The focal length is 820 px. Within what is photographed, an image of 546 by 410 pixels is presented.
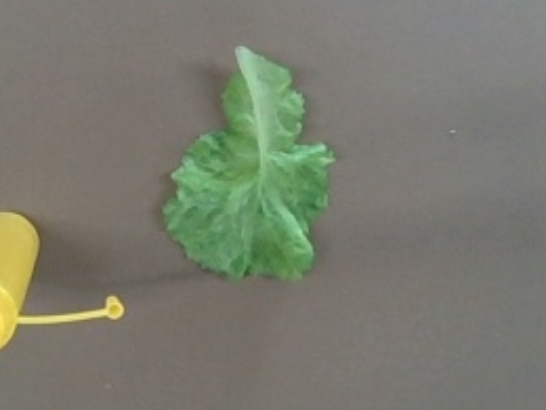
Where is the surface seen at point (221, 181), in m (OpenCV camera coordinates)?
(-0.037, -0.016, 0.570)

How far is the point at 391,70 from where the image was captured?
0.585 meters

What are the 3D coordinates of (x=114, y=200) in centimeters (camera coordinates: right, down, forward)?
(-11.3, -0.3, 57.0)

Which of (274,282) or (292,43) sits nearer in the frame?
(292,43)

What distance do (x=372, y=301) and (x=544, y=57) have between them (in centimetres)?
21.6

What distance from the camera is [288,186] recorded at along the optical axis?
0.578m

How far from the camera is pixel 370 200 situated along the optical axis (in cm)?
60.9

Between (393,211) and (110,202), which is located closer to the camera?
(110,202)

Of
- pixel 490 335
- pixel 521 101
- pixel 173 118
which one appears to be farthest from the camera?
pixel 490 335

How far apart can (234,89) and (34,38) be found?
14.0cm

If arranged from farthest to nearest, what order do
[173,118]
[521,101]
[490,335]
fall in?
[490,335], [521,101], [173,118]

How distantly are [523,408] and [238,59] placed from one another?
368 millimetres

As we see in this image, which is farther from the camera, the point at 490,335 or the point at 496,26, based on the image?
the point at 490,335

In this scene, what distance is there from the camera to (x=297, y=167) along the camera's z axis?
57.5cm

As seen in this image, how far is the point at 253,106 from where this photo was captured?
55.9 cm

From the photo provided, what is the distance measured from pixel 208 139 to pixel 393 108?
5.30 inches

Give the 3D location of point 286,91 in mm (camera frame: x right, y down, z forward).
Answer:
(8, -78, 564)

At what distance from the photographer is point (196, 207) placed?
57.4 cm

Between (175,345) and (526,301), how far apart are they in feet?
0.893

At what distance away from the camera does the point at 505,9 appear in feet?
1.932

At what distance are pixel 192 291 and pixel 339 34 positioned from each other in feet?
0.696

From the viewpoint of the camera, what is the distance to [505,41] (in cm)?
59.5

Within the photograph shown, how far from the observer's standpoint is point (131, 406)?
0.615 metres
